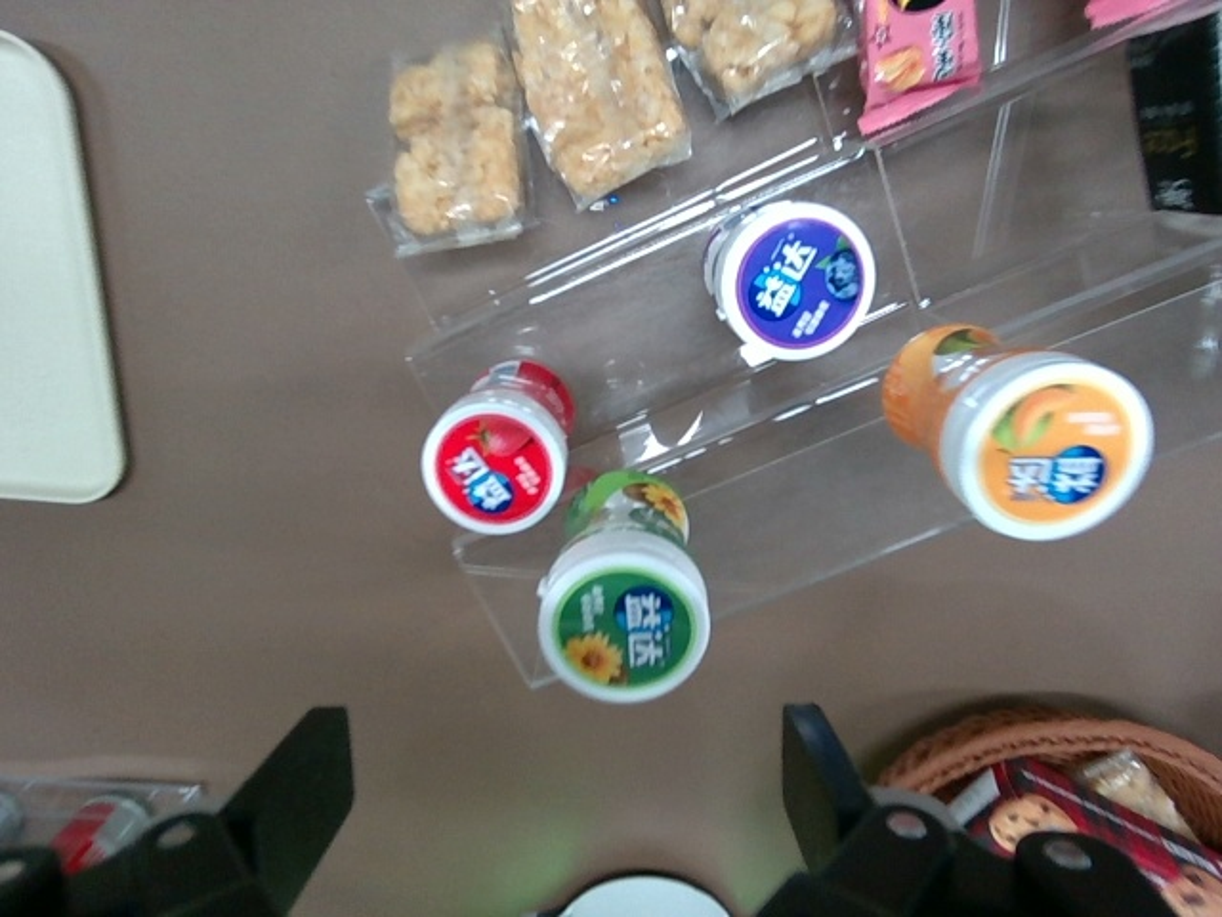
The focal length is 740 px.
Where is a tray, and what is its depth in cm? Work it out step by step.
Position in the image: (52, 289)
Edge pixels: (64, 79), (64, 503)
Size in pixels = 503 - 79 = 424 px
Physical size ≈ 25.2 cm
Distance = focal length · physical size / size in pixels = 740 · 25.2 / 424 = 44.0 cm
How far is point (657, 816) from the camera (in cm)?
54.7
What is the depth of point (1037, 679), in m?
0.502
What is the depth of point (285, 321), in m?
0.436
